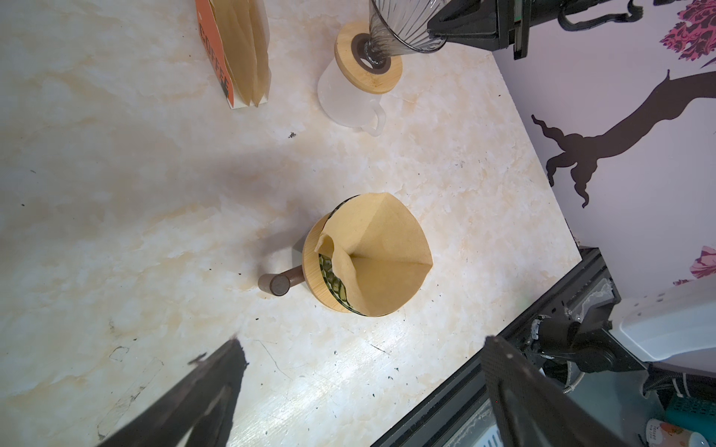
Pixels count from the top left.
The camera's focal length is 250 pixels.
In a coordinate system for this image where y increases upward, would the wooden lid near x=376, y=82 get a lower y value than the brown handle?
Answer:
no
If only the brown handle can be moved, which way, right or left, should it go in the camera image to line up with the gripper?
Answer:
right
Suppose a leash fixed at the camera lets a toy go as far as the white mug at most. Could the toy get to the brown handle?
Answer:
yes
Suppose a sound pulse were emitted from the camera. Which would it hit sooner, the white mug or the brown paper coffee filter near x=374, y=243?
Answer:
the brown paper coffee filter
